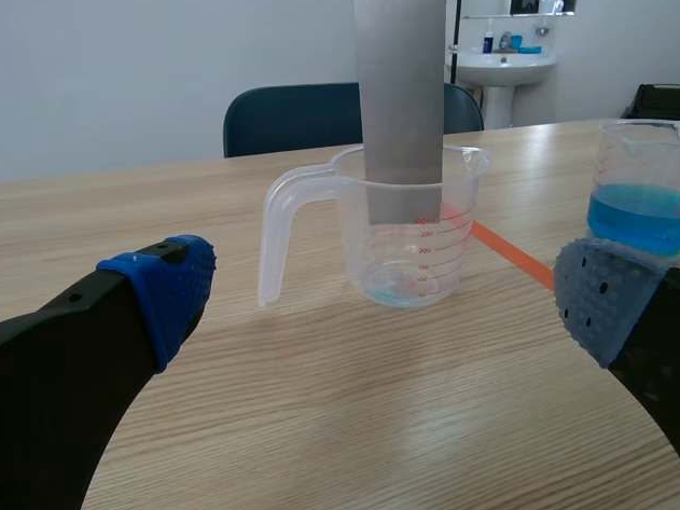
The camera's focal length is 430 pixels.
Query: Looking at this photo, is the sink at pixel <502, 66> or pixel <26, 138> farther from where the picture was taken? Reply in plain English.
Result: Farther: the sink at pixel <502, 66>
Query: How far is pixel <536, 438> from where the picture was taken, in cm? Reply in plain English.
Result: Estimated at 18.2 centimeters.
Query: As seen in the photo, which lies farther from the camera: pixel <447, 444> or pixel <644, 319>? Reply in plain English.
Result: Pixel <447, 444>, it's more distant.
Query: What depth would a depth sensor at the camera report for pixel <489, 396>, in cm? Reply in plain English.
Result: It's about 20.4 centimeters away.
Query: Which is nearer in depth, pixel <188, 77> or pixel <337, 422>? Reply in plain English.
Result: Pixel <337, 422>, I think.
